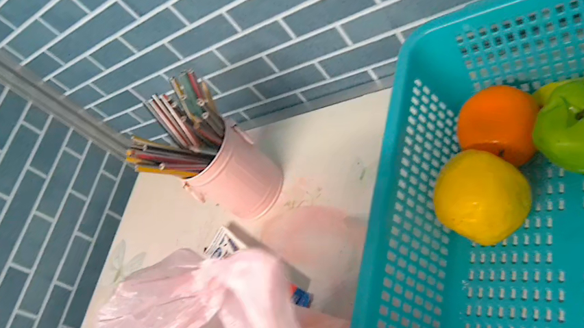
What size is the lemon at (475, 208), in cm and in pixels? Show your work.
Physical size ≈ 6.8 cm
Opposite edges: (461, 235), (503, 159)
Size in pixels = √((503 − 461)² + (235 − 159)²) = 87 px
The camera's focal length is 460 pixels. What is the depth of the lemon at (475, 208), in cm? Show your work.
Depth = focal length × physical size ÷ size in pixels = 460 × 6.8 ÷ 87 = 36.0 cm
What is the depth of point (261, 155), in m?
0.619
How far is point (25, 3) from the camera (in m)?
0.669
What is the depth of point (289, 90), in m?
0.714
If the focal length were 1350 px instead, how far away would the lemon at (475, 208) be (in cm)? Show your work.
Depth = focal length × physical size ÷ size in pixels = 1350 × 6.8 ÷ 87 = 105.5 cm
